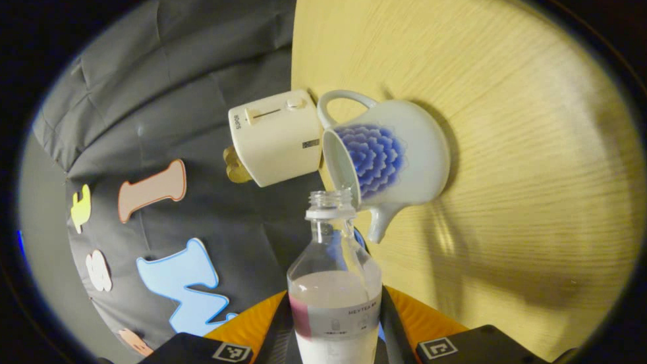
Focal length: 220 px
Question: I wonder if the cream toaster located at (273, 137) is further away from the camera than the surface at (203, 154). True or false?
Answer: False.

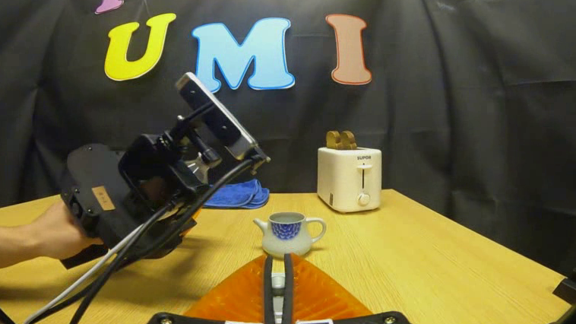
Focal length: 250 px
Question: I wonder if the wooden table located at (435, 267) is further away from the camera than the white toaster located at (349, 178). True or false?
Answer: False.

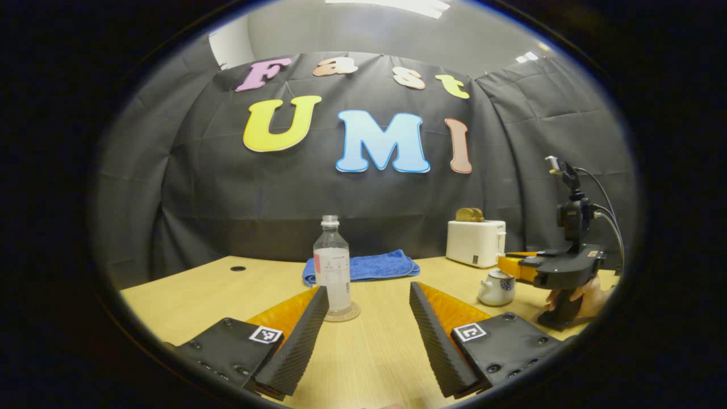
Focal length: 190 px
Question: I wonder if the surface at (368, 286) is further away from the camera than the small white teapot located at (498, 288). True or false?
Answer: True.

